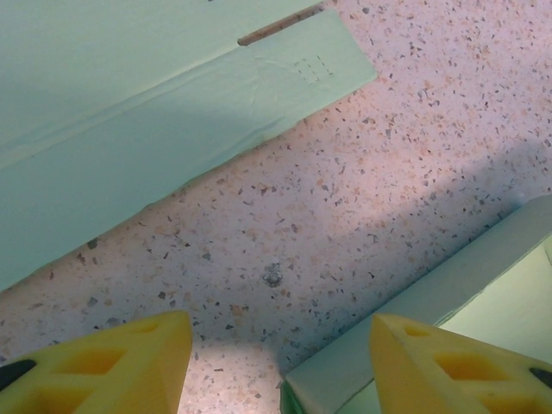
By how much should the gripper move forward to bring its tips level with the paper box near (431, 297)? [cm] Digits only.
3.1
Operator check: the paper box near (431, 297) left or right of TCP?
right
